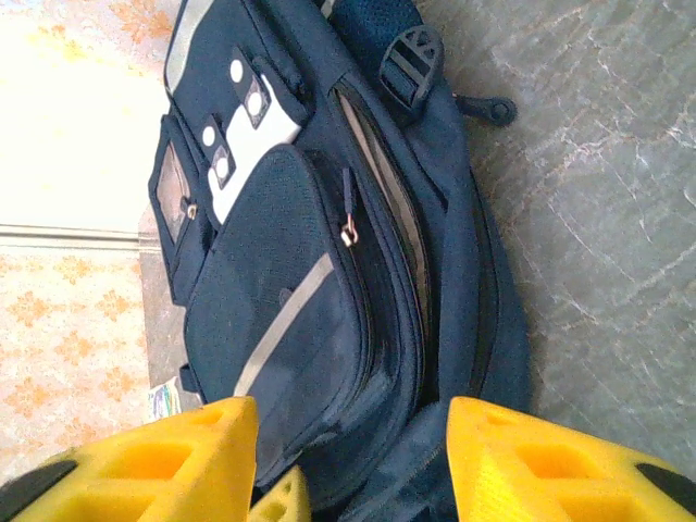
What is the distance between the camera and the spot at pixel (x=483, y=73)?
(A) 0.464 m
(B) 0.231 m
B
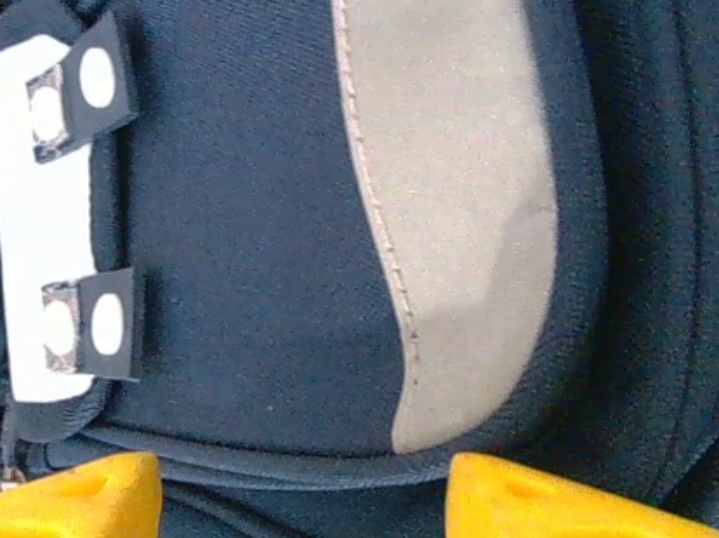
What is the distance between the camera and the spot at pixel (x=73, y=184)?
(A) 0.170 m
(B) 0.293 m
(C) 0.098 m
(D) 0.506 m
A
